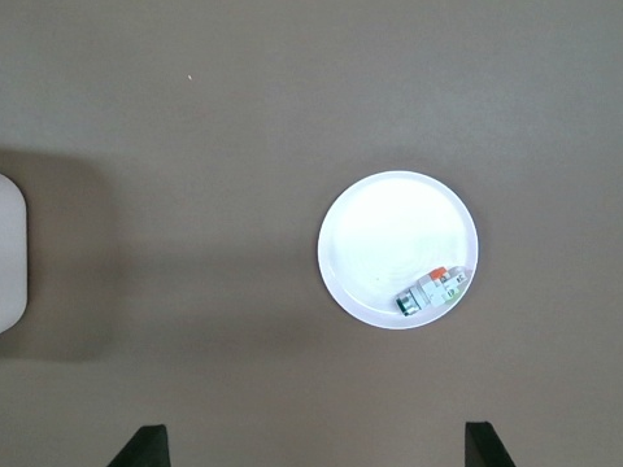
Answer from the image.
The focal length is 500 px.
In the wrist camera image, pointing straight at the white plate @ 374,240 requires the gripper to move up.
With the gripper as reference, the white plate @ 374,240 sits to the right.
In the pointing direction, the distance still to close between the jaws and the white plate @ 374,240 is four hundred thirty-four millimetres.
